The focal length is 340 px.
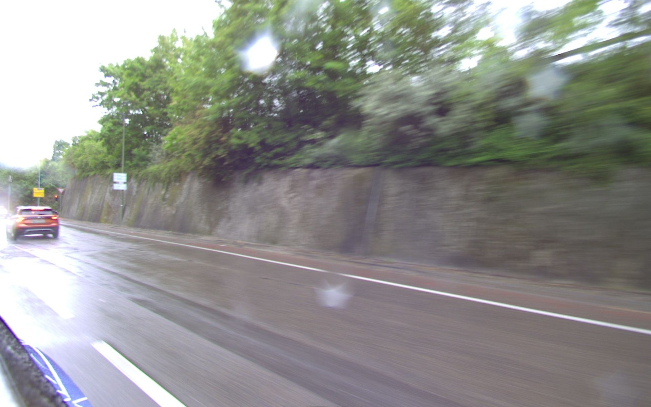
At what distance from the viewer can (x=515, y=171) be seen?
658 cm

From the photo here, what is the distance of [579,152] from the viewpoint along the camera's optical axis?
19.6ft

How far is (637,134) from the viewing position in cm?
529

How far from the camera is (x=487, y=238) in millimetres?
6625

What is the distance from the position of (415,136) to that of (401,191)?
1.36m

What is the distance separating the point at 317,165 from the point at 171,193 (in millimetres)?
11711

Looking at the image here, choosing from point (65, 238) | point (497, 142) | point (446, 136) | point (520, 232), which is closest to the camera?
point (520, 232)

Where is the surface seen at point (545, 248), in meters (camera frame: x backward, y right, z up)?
(-5.88, 3.91, -0.78)

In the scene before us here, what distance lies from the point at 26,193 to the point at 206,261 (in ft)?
249

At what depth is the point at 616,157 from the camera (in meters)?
5.48

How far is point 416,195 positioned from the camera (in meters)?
7.96

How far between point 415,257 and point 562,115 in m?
3.89

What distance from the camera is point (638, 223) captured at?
516 centimetres

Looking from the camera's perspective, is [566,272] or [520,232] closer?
[566,272]

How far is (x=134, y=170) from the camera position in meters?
26.6

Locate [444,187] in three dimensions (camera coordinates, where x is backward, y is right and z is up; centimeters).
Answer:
(-755, 276, 32)

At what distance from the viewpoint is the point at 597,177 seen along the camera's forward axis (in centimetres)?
564

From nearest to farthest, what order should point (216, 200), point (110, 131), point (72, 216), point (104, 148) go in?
point (216, 200) < point (110, 131) < point (104, 148) < point (72, 216)

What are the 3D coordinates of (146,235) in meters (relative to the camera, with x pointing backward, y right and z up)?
(-19.16, -9.86, -1.80)

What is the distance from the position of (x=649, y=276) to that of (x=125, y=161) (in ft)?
108

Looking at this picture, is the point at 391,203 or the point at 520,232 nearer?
the point at 520,232

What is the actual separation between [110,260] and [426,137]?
358 inches
